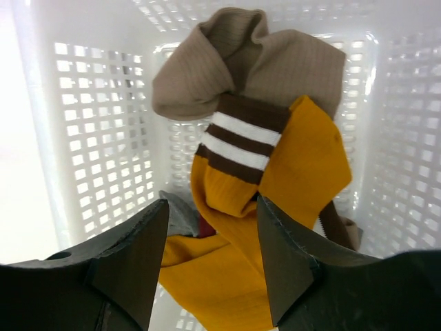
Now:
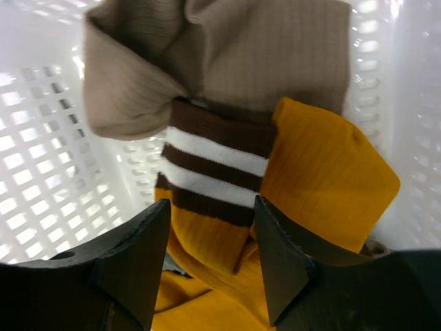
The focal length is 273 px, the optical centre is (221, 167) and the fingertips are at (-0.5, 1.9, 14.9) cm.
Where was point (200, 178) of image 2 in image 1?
[229, 147]
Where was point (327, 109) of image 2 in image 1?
[325, 111]
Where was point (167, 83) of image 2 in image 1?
[228, 78]
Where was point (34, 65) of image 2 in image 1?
[118, 50]
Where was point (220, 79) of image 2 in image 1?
[258, 84]
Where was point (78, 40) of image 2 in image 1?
[164, 42]
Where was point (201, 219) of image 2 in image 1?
[225, 177]
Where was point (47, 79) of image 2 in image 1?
[122, 62]
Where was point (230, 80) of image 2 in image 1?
[264, 85]
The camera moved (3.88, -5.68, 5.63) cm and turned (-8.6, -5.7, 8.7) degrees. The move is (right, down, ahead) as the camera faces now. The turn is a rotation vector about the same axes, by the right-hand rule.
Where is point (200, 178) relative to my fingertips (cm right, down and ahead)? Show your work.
In image 1: (229, 147)
Lens distortion: small
With the camera's turn undone = (229, 147) rotated by (8.6, 5.7, -8.7) degrees = (250, 102)
Disparity in y = 102 - 178 = -76 px
Pixels from centre = 102 - 167 = -65 px
Depth = (focal length · move down - pixels from centre · move ahead) / disparity = (273 · (-5.68) - (-65) · 5.63) / (-76) = (-1550.64 - (-365.95)) / (-76) = -1184.69 / (-76) = 15.6 cm
Right of the camera = (x - centre x) · depth / focal length = (200 - 221) · 15.6 / 273 = -1.2 cm
Down from the camera = (y - centre y) · depth / focal length = (178 - 167) · 15.6 / 273 = 0.6 cm
From the fingertips = (right, down, depth) - fingertips = (-1.2, 0.6, 15.6) - (-0.5, 1.9, 14.9) = (-0.7, -1.3, 0.7) cm
Would the fingertips close on that exact spot? maybe
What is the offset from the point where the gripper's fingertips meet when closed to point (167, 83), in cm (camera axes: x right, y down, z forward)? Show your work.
In image 1: (228, 78)
Lens distortion: small
With the camera's turn undone = (228, 78) rotated by (8.6, 5.7, -8.7) degrees = (239, 27)
Disparity in x = 239 - 167 = 72 px
Pixels from centre = 239 - 221 = 18 px
Depth = (focal length · move right - pixels from centre · move ahead) / disparity = (273 · 3.88 - 18 · 5.63) / 72 = (1059.24 - 101.34) / 72 = 957.9 / 72 = 13.3 cm
Right of the camera = (x - centre x) · depth / focal length = (167 - 221) · 13.3 / 273 = -2.6 cm
Down from the camera = (y - centre y) · depth / focal length = (83 - 167) · 13.3 / 273 = -4.1 cm
From the fingertips = (right, down, depth) - fingertips = (-2.6, -4.1, 13.3) - (-0.5, 1.9, 14.9) = (-2.1, -6.0, -1.6) cm
Would the fingertips close on that exact spot? no
